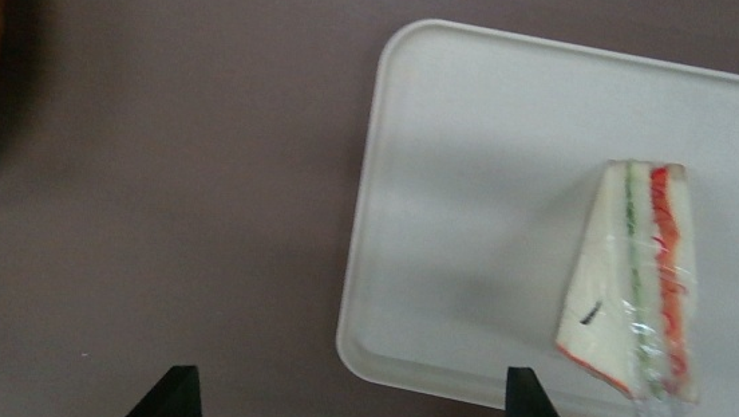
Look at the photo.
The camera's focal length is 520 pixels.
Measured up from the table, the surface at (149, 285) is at 0in.
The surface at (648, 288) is 3in above the table.
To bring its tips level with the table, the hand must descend 8in.
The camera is 14in above the table.
